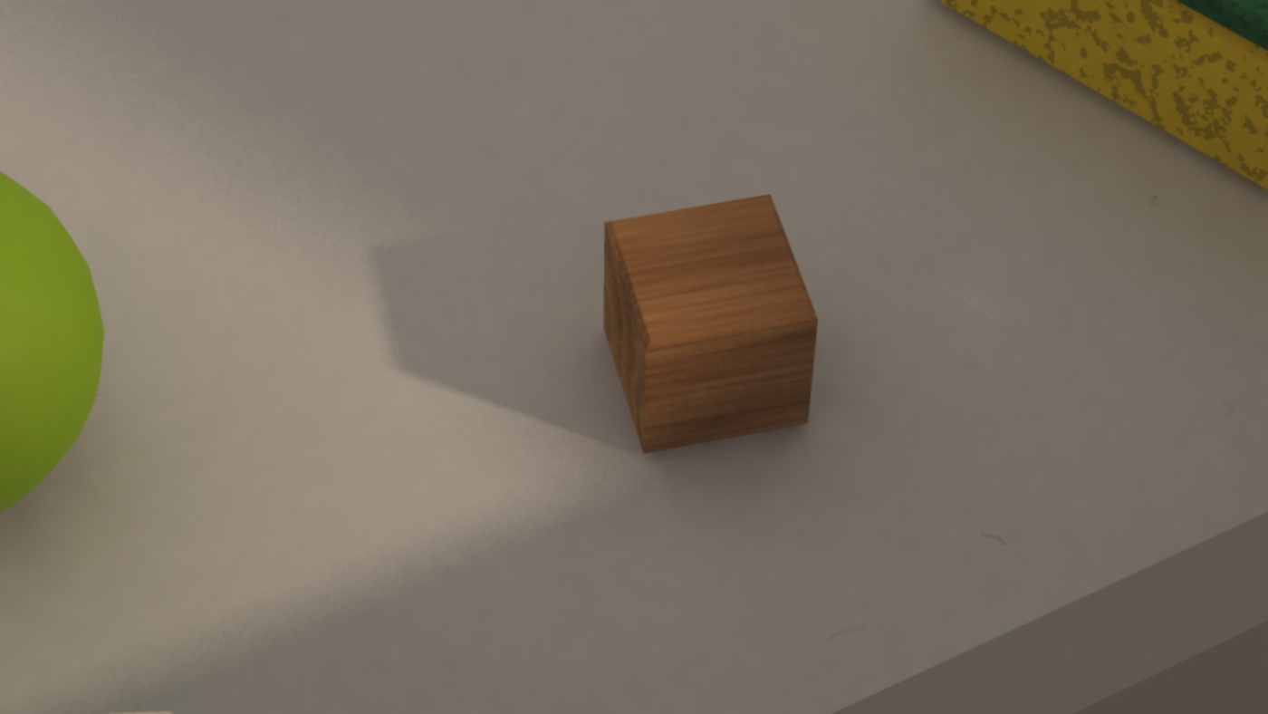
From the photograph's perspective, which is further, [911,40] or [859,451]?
[911,40]

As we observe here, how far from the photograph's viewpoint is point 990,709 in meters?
0.35

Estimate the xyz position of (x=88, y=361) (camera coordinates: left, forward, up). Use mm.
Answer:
(83, 438, -1)

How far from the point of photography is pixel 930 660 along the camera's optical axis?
442 millimetres

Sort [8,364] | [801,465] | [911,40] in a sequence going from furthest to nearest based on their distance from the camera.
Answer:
[911,40] > [801,465] > [8,364]

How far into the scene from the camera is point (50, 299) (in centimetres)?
42.9

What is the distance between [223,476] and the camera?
0.46m

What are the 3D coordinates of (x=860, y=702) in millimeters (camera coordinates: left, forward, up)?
(-27, 347, -42)

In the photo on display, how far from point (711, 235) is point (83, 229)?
113mm

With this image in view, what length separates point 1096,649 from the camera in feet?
1.16

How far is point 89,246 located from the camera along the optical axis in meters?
0.49

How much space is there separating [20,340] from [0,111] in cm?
10.3

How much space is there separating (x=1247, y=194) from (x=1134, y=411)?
0.182 feet

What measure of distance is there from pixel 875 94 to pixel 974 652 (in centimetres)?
18.8

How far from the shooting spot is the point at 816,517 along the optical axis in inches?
18.07

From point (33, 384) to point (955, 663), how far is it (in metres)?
0.15

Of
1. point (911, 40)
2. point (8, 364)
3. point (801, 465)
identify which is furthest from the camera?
point (911, 40)

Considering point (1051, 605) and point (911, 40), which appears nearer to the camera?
point (1051, 605)

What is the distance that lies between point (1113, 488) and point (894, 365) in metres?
0.04

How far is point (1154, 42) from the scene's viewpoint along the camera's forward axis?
1.647 feet

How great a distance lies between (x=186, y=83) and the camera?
52.0 cm

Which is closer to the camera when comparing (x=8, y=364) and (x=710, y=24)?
(x=8, y=364)

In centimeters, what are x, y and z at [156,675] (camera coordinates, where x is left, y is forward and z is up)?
(7.2, 43.8, -4.8)
